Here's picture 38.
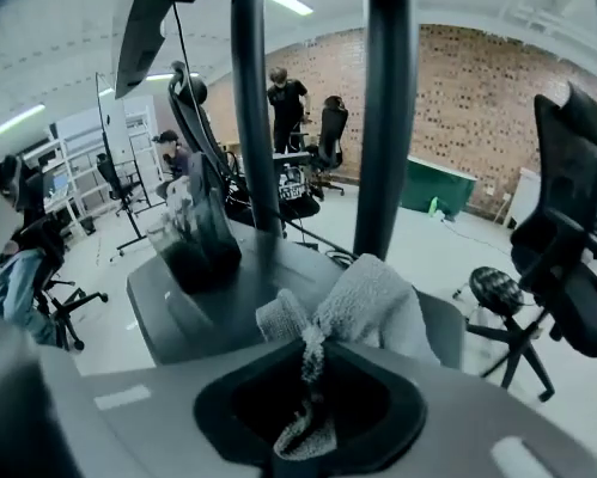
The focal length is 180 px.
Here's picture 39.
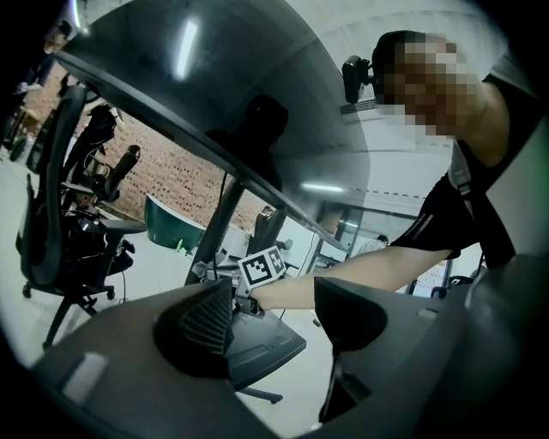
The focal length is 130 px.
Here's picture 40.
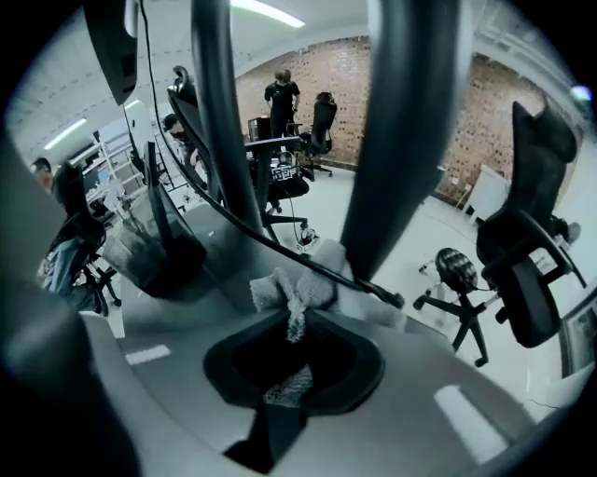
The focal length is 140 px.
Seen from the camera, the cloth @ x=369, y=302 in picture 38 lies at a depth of 9.6 cm.
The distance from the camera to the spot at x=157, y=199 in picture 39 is 197.7 cm.
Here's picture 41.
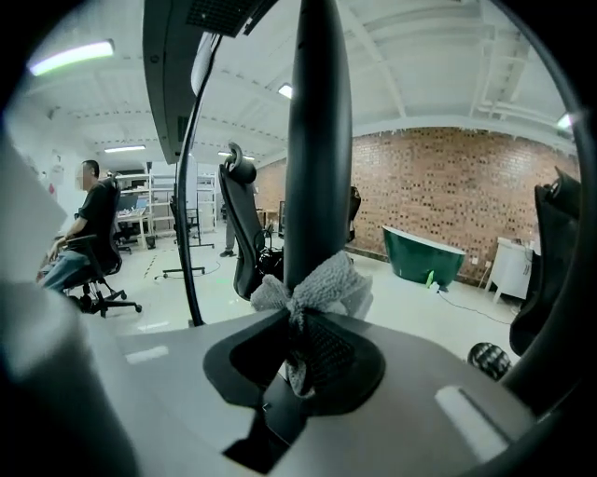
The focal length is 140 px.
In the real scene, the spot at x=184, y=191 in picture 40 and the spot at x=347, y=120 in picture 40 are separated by 318.8 cm, point to point.
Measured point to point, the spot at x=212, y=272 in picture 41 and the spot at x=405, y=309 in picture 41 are 231.4 cm apart.
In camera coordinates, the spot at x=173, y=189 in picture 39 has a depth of 216.1 cm.
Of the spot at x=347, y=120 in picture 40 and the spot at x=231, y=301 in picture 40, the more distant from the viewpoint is the spot at x=347, y=120 in picture 40.
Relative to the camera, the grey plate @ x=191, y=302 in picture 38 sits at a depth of 20.4 cm.
